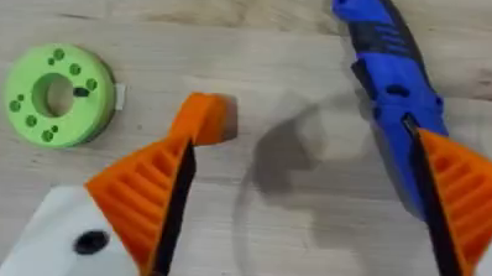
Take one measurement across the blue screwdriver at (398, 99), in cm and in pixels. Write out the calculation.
Actual size ≈ 5.0 cm
Endpoints: (372, 109), (433, 88)
Size in the image = sqrt((433 - 372)^2 + (109 - 88)^2) = 65 px
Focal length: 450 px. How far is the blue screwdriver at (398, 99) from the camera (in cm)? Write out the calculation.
Distance from the camera = focal length * actual size / size in the image = 450 * 5.0 / 65 = 34.6 cm
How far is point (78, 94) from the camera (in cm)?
37.6
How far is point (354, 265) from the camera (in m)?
0.39
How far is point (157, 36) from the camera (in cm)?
39.8
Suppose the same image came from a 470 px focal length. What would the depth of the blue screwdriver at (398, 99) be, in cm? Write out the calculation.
Distance from the camera = focal length * actual size / size in the image = 470 * 5.0 / 65 = 36.2 cm
